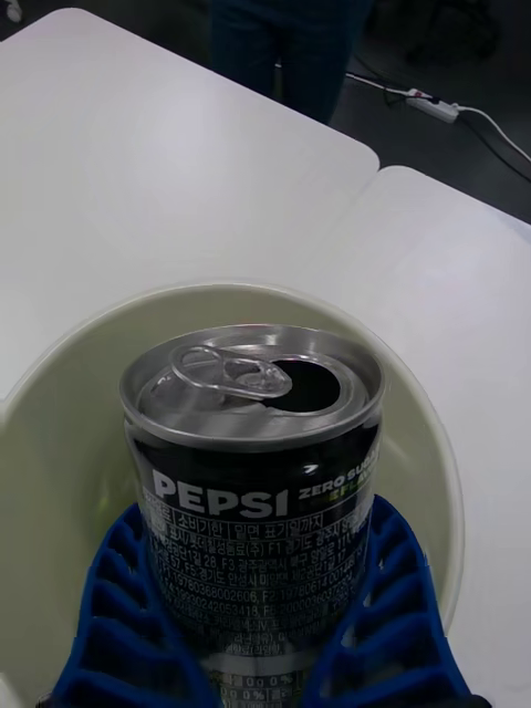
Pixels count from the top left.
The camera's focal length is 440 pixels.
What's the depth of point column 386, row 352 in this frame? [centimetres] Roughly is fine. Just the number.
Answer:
21
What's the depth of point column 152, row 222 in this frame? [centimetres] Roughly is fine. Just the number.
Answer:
52
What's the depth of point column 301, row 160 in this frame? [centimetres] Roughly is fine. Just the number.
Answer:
58
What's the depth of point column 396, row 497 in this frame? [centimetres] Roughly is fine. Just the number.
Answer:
23
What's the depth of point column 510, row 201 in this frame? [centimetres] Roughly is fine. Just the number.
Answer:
168
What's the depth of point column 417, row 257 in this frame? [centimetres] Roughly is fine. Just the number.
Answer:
52
